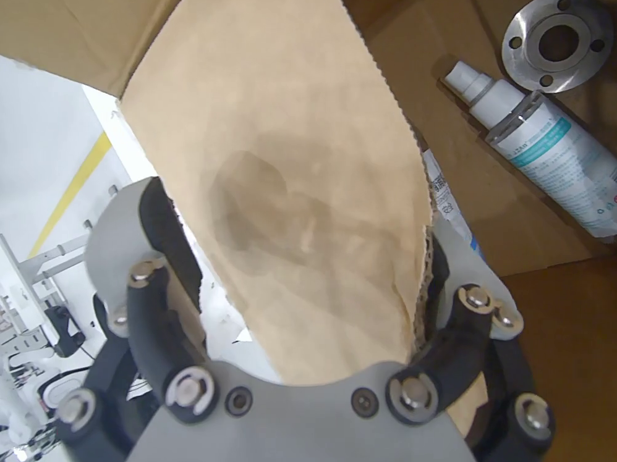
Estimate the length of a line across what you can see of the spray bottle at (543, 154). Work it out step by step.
Physical size ≈ 3.9 cm
Endpoints: (526, 175), (573, 120)
Size in the image = √((573 − 526)² + (175 − 120)²) = 72 px
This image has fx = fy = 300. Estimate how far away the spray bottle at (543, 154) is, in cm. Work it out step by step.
Depth = focal length × physical size ÷ size in the image = 300 × 3.9 ÷ 72 = 16.2 cm
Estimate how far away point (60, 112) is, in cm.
186.8
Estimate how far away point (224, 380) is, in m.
0.061
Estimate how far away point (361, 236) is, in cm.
10.1
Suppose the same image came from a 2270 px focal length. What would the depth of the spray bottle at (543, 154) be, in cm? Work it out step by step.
Depth = focal length × physical size ÷ size in the image = 2270 × 3.9 ÷ 72 = 123.0 cm
